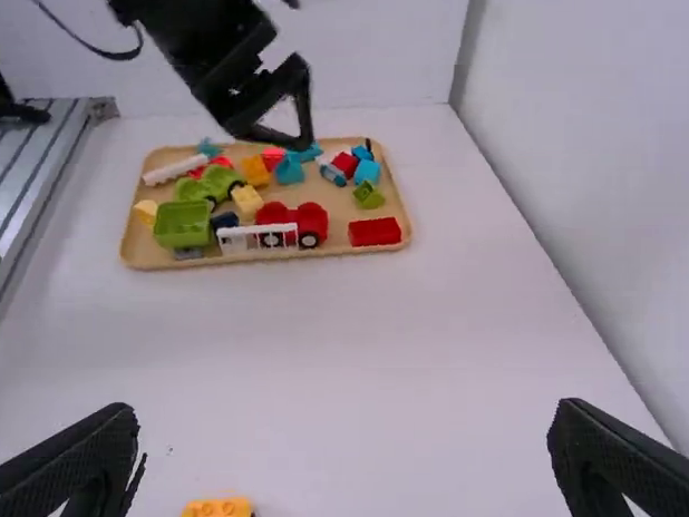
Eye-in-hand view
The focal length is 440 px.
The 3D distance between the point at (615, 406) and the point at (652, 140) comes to 27.5 centimetres.
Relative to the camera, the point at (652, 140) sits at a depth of 44.7 centimetres.
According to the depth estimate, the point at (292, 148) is 33.5 centimetres from the camera.
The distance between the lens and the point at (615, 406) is 44.2 centimetres.
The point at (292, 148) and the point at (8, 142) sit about 57.9 centimetres from each other.
